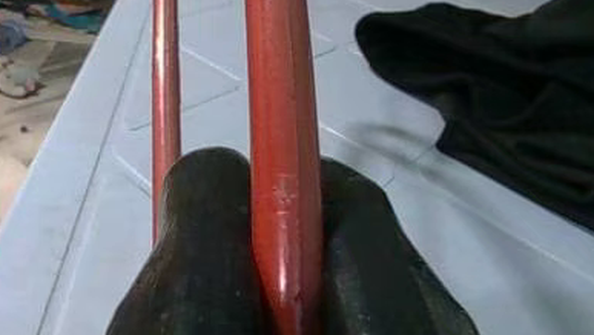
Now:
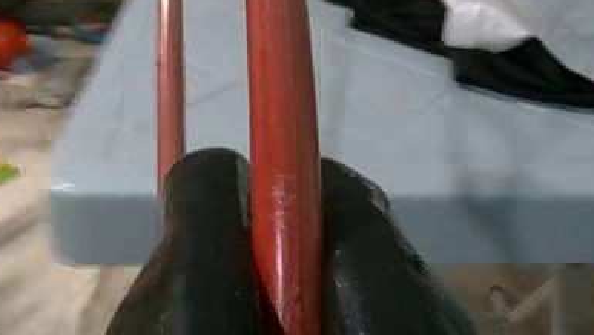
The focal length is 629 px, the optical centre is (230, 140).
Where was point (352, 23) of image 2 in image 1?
[443, 137]
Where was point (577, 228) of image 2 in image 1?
out of view
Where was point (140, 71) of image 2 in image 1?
[98, 212]
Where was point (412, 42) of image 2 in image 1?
[551, 195]
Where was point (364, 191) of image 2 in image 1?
on the gripper
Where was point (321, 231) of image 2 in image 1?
on the gripper
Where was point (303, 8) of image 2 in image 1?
on the gripper
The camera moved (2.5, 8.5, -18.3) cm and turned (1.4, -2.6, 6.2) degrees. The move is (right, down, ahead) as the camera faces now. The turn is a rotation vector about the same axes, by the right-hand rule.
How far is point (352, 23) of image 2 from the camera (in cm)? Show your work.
Match in image 1: (443, 137)
Lens distortion: small
Without the rotation = (443, 137) rotated by (-1.4, 2.6, -6.2) degrees = (474, 127)
Shift in x = 474 - 352 = 122 px
Pixels from centre = 474 - 230 = 244 px
Depth = (focal length * move right - pixels from centre * move ahead) / shift = (629 * 2.5 - 244 * (-18.3)) / 122 = (1572.5 - (-4465.2)) / 122 = 6037.7 / 122 = 49.5 cm
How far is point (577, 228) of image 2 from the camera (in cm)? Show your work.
Match in image 1: out of view, so can't triangulate
Estimated depth: about 27.9 cm
